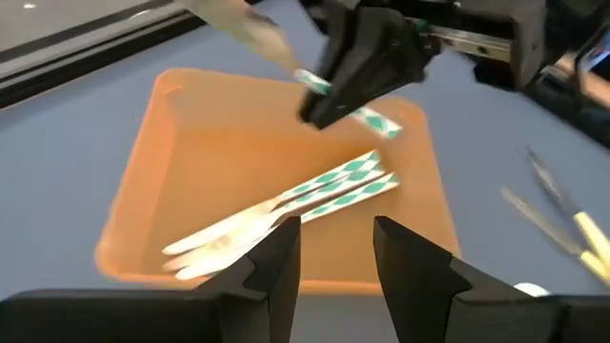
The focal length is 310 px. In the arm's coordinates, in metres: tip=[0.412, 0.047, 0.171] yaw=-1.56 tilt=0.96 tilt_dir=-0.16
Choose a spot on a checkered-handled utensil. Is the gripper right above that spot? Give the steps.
Checkered-handled utensil: at (378, 123)
Where the gripper would land: (272, 314)
Gap right in the picture ≈ 0.048 m
Gap up in the picture ≈ 0.099 m
Picture right, in the arm's axes = (cos(yaw), sin(yaw)) = (cos(-1.56), sin(-1.56)) = (0.011, -1.000)
Picture up, in the arm's axes = (-sin(yaw), cos(yaw)) = (1.000, 0.011)
Move = gap right × picture right + gap up × picture up = 0.048 × (0.011, -1.000) + 0.099 × (1.000, 0.011) = (0.100, -0.047) m
New position = tip + move = (0.412, 0.047) + (0.100, -0.047) = (0.512, 0.000) m
Length of the move = √(0.100² + (-0.047)²) = 0.110 m
Lined up (within 0.02 m)? 0.110 ≥ 0.02, so no
